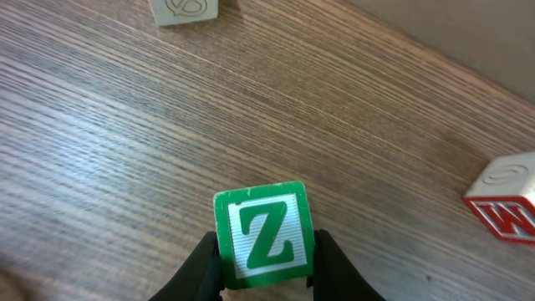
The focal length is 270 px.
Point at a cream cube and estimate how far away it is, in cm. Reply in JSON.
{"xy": [500, 195], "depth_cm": 11.8}
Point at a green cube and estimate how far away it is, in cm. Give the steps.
Pixel: (262, 212)
Edge pixels: (258, 187), (272, 283)
Span in pixels = √((272 - 258)² + (283 - 187)²) = 97 px
Actual span ≈ 3.1 cm
Distance from the camera = focal length × actual span / span in pixels = 270 × 3.1 / 97 = 8.6 cm
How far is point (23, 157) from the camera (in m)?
0.11
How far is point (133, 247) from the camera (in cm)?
10.8
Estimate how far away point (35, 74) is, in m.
0.12
